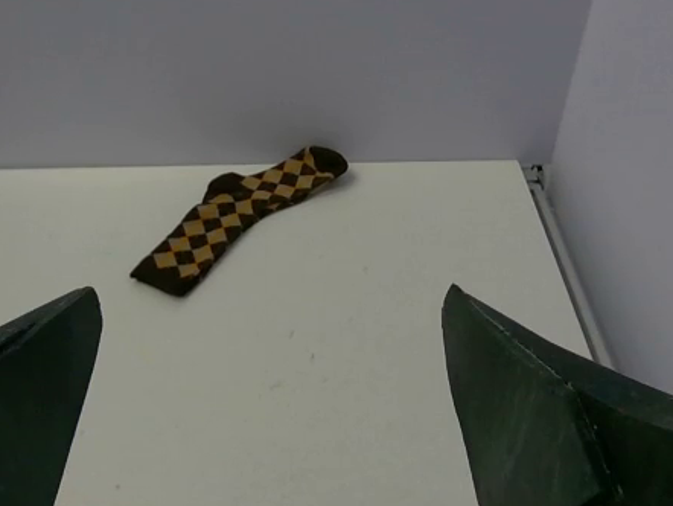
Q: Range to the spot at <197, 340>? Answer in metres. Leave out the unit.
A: 0.609
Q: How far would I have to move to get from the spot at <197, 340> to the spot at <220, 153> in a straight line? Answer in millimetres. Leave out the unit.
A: 311
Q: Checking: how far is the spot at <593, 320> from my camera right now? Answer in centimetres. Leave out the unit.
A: 63.6
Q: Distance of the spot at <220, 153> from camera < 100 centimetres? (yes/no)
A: yes
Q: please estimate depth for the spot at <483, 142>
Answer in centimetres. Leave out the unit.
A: 80.8
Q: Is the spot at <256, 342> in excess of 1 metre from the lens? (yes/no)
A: no
